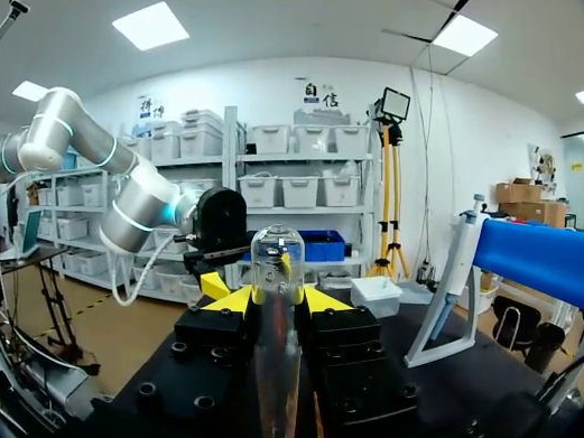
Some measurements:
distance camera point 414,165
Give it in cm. 231.2 cm
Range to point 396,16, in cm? 134.3 cm
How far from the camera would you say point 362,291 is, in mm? 547 mm
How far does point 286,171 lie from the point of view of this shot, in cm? 220.6 cm
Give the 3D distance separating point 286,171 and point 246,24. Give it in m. 1.497 m
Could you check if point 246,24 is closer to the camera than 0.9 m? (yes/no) no
